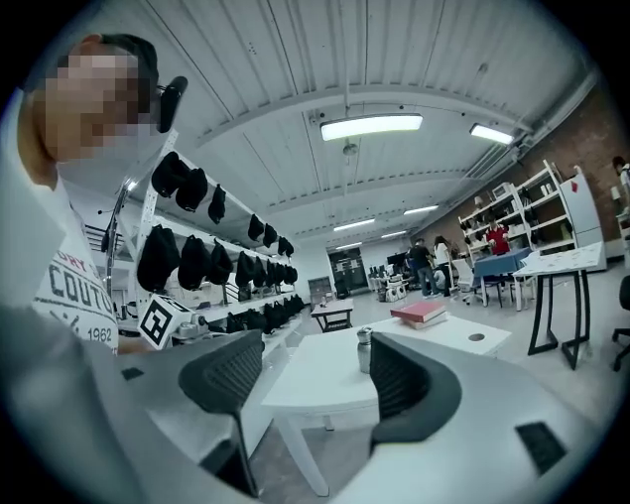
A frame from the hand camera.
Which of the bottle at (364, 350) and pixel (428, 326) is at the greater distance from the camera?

pixel (428, 326)

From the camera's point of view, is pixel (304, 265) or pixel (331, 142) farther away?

pixel (304, 265)

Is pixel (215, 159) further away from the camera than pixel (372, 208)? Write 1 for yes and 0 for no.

0

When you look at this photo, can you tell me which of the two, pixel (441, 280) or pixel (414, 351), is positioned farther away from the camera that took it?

pixel (441, 280)

